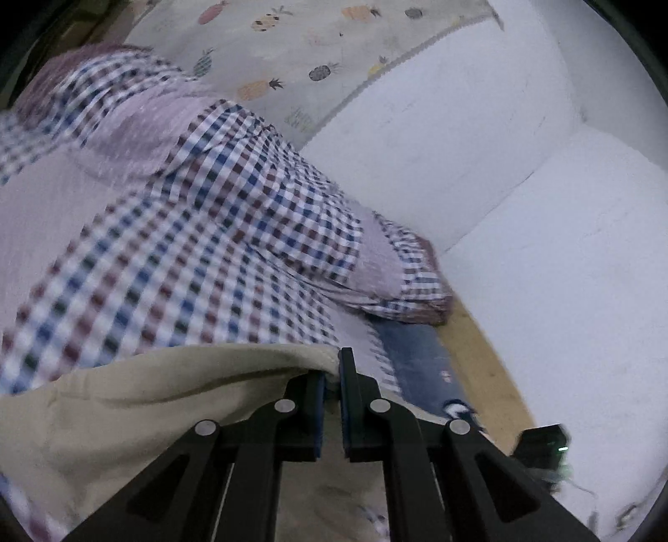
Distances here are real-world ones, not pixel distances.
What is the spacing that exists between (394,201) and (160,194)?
106.6 cm

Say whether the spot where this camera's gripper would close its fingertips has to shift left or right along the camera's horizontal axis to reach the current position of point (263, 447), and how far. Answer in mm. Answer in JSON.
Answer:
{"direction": "left", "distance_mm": 18}

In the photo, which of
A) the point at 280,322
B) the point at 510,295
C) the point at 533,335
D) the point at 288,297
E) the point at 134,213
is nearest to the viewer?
the point at 134,213

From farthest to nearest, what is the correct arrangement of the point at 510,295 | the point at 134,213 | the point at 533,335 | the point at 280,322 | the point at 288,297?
1. the point at 510,295
2. the point at 533,335
3. the point at 288,297
4. the point at 280,322
5. the point at 134,213

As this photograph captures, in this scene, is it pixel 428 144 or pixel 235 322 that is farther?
pixel 428 144

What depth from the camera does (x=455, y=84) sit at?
2.615ft

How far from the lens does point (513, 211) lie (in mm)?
1246

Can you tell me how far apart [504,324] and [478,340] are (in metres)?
0.173

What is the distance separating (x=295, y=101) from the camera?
0.834 metres

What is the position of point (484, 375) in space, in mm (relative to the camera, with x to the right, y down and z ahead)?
(688, 383, 941)

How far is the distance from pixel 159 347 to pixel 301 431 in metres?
0.300

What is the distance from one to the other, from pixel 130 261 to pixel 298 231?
373 mm

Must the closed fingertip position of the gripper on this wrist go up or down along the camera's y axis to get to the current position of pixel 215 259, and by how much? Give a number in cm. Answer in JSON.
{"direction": "up", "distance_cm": 8.9}

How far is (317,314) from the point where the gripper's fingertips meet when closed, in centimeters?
48.9

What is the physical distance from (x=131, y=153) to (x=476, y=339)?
1425mm

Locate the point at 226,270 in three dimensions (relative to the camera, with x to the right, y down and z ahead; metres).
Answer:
(-0.196, -0.034, 0.468)

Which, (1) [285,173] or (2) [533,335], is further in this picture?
(2) [533,335]

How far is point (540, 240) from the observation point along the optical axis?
1.051 meters

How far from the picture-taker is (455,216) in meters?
1.312

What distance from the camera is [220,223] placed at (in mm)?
528

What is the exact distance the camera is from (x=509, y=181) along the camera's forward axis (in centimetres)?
117.2

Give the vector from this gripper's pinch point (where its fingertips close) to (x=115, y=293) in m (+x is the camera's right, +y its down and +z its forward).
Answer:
(-0.290, -0.028, 0.130)

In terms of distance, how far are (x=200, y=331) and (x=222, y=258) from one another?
18.0 cm

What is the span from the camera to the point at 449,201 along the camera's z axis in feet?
4.084

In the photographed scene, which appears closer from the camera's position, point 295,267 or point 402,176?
point 295,267

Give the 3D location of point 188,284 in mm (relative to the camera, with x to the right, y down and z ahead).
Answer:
(-229, -6, 379)

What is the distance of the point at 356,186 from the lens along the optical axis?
113.4 cm
